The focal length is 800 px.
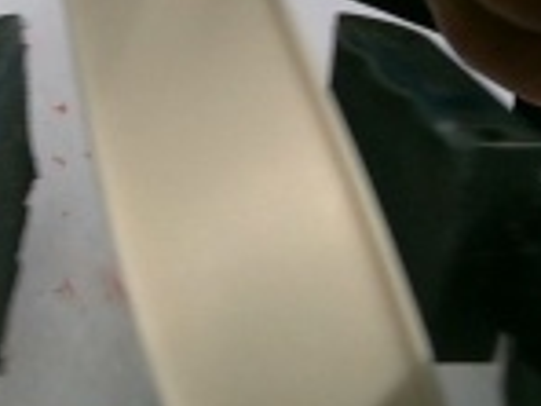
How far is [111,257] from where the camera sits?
0.258 m

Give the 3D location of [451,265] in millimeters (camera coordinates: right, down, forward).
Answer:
(19, 7, 92)

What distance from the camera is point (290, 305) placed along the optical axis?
0.092 metres

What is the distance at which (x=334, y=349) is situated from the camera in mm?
92

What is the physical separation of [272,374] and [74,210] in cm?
18.8

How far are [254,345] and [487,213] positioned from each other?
1.14 inches

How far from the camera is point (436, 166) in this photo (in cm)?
9.1

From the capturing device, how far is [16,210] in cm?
9.7

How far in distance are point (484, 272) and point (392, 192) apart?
15mm

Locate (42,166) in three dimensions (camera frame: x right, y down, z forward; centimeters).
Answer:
(-8.0, -1.3, 27.2)

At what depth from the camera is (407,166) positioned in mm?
97

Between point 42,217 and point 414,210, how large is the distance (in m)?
0.186

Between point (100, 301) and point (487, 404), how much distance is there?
12.5 centimetres

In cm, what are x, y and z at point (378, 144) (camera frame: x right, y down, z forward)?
(1.3, -0.8, 10.4)

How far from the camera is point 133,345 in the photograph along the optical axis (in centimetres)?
23.9

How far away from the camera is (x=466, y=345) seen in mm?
98

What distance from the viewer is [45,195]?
0.264 meters
